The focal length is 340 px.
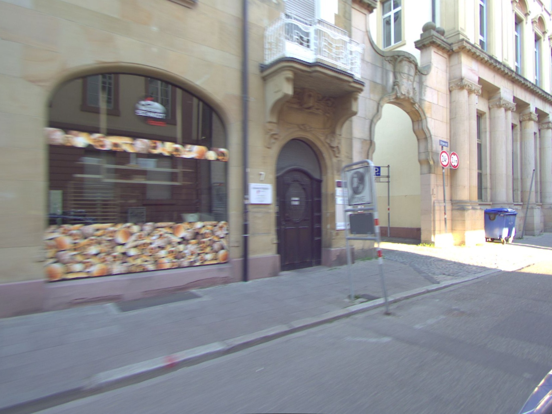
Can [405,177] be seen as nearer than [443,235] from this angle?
No

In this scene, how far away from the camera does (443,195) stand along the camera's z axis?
12309 mm

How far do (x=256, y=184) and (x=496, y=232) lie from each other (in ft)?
36.2

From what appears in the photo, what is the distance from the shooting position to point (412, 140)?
1395 cm

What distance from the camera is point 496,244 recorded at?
41.0ft

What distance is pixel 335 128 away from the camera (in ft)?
27.5

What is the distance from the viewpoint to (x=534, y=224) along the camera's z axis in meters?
16.6

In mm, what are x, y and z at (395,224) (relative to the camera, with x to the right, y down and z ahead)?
(5167, 714, 14661)

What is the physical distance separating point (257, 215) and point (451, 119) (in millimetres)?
9511

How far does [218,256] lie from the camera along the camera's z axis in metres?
6.74

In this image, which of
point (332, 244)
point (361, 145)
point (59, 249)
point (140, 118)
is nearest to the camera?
point (59, 249)

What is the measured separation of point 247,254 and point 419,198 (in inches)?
378

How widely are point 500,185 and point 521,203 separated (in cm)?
323

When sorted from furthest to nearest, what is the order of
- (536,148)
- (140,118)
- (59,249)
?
(536,148) > (140,118) > (59,249)

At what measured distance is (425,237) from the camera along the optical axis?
39.9ft

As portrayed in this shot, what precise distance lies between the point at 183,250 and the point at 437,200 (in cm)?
935

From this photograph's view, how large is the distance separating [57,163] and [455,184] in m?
16.3

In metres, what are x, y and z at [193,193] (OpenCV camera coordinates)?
(-2.27, -0.35, 9.43)

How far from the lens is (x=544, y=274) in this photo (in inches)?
300

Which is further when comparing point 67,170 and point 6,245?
point 67,170

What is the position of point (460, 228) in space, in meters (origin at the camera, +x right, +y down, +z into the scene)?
(6.76, 0.77, 12.37)

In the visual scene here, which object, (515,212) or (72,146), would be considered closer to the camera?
(72,146)

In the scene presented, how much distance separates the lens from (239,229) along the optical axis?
22.3 feet
